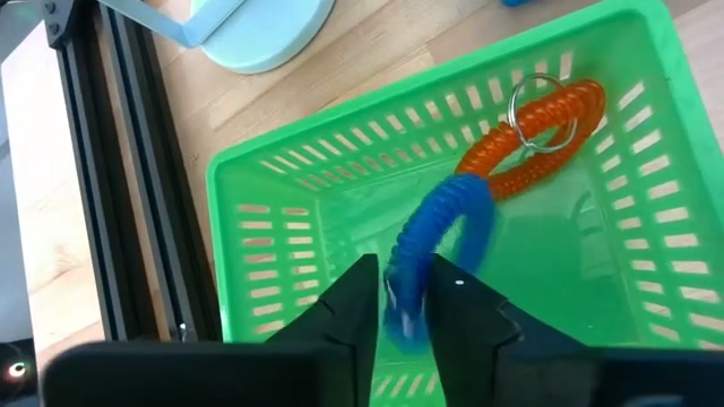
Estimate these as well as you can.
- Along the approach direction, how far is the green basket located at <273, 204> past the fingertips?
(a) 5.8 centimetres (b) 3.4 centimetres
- a
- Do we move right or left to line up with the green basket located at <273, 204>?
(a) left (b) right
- a
